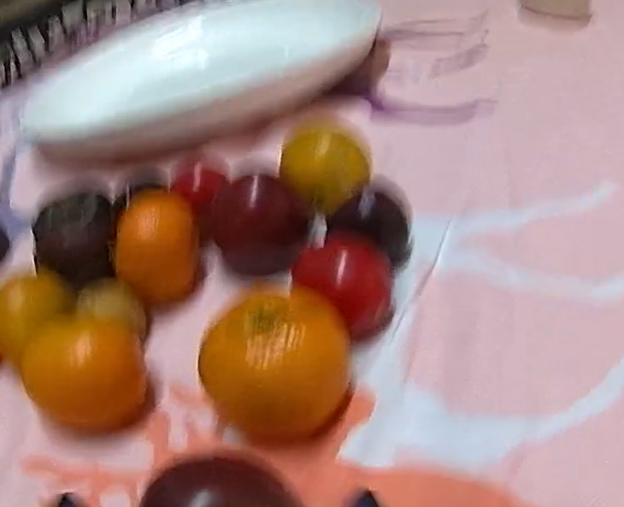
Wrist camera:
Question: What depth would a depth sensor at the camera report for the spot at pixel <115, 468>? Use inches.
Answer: The spot at pixel <115, 468> sits about 5.5 in away.

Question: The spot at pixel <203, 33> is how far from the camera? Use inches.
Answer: The depth is 17.0 in.

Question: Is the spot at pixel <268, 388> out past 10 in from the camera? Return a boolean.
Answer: false

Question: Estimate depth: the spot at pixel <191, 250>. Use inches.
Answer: The depth is 7.3 in.

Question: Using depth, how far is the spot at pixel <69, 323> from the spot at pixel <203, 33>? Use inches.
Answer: Looks like 14.1 in.

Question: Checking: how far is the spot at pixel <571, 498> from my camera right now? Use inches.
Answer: Its depth is about 4.3 in.

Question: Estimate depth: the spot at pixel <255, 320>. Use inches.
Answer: Somewhere near 5.2 in.

